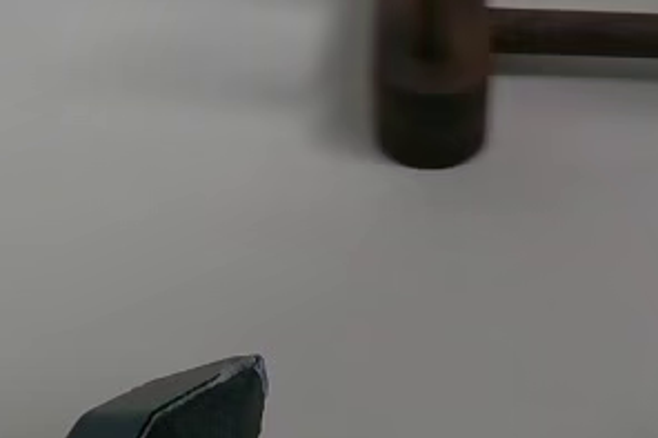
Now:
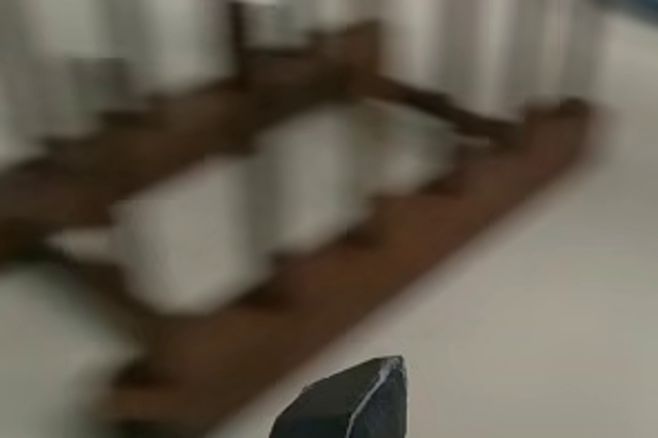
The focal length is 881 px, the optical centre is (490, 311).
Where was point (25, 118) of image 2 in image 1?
out of view
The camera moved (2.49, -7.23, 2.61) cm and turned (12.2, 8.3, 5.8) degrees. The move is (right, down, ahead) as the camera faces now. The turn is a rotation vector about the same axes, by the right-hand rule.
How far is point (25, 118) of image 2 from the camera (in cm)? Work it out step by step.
Same point in image 1: out of view, so can't triangulate
Depth ≈ 30.7 cm
